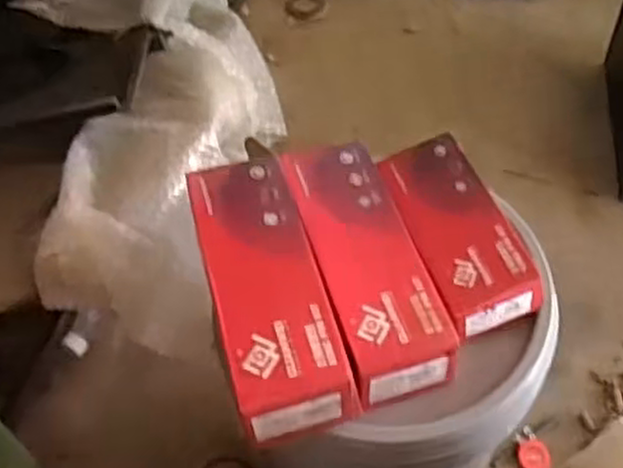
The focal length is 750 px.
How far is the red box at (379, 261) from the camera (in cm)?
64.9
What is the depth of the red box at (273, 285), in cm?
61.0
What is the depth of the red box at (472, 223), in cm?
67.1
